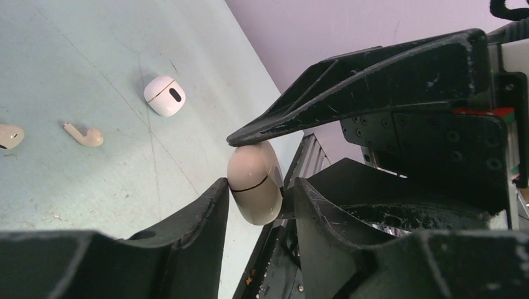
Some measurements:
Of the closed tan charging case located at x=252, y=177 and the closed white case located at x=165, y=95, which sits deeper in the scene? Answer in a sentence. Between the closed tan charging case located at x=252, y=177 and the closed white case located at x=165, y=95, the object deeper in the scene is the closed white case.
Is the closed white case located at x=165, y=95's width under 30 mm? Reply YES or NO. NO
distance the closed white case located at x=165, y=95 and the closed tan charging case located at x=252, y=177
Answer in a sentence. The closed white case located at x=165, y=95 and the closed tan charging case located at x=252, y=177 sit about 223 mm from each other.
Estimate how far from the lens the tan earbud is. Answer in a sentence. From the viewpoint of this photo, the tan earbud is 238 mm away.
